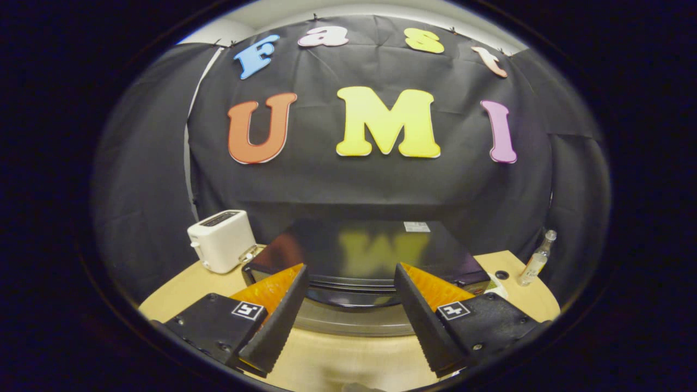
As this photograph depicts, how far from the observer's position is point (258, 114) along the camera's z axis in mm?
533

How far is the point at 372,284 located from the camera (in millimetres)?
171

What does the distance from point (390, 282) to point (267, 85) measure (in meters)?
0.835

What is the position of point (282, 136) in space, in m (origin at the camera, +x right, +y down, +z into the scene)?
(-0.252, -0.253, 0.548)

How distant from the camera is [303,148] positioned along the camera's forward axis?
0.555 m

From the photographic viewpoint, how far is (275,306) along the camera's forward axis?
74 millimetres

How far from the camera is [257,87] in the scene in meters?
0.507

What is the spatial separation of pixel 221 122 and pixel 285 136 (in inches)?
14.82

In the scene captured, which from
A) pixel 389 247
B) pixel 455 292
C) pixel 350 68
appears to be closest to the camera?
pixel 455 292

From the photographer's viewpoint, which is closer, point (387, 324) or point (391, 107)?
point (387, 324)

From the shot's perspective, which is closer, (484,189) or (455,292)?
(455,292)

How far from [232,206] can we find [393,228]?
63.5 cm

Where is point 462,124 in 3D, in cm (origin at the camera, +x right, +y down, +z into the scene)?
(39.8, -31.3, 49.4)

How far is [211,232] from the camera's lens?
33.3cm

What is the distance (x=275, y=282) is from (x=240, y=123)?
2.372ft

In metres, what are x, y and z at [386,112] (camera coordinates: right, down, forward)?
(0.112, -0.337, 0.522)

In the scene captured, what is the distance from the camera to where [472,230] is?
554mm

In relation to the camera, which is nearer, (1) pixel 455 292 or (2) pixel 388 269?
(1) pixel 455 292

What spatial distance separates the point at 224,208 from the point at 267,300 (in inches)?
28.46

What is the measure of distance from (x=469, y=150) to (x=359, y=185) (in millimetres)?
425

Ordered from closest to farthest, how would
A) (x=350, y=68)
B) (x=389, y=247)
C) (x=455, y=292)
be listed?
1. (x=455, y=292)
2. (x=389, y=247)
3. (x=350, y=68)

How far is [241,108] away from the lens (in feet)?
1.719

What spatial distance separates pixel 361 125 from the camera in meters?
0.536
